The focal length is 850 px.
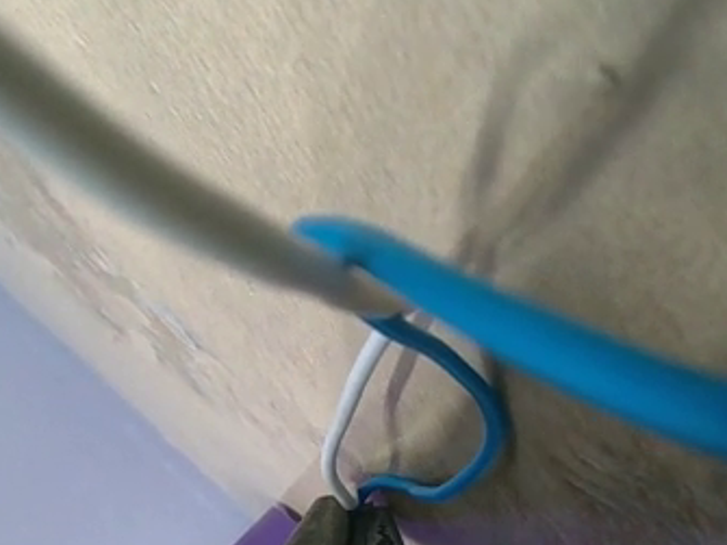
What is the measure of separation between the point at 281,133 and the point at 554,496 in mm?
47

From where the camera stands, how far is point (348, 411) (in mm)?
111

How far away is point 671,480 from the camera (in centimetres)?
6.8

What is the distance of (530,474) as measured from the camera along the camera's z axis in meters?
0.089

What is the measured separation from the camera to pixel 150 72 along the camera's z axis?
0.086m

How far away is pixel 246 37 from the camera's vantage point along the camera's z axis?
6.8 cm

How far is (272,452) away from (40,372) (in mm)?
232

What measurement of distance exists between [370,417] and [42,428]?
0.291 meters

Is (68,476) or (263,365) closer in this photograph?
(263,365)

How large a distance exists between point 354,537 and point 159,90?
6.9 centimetres

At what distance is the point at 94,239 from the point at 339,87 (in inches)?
4.31

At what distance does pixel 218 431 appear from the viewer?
21.4cm

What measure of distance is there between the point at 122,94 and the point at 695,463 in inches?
2.77

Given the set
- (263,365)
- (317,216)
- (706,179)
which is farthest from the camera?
(263,365)

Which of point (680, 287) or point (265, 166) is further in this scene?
point (265, 166)

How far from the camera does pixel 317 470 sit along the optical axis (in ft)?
0.533

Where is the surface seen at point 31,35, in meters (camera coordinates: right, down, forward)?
(-0.039, -0.028, 0.105)

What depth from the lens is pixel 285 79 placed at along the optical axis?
6.8cm

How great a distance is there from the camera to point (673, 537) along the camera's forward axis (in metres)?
0.075

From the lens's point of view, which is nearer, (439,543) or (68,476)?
(439,543)

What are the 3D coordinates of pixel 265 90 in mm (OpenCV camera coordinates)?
(-8, -15, 72)

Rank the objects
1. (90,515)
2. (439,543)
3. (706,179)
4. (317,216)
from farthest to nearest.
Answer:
(90,515), (439,543), (317,216), (706,179)

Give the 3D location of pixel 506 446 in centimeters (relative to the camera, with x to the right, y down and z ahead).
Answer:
(1.5, 1.9, 8.9)
